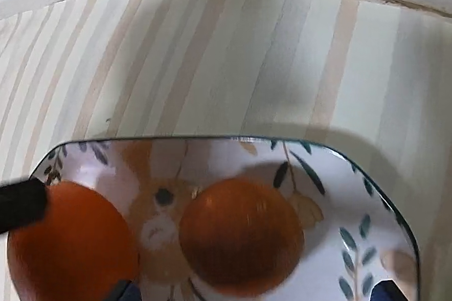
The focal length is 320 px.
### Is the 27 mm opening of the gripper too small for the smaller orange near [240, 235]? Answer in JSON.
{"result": true}

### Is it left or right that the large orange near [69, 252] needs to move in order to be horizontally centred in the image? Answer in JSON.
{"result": "right"}

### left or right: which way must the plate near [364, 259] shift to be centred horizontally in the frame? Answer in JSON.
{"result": "left"}

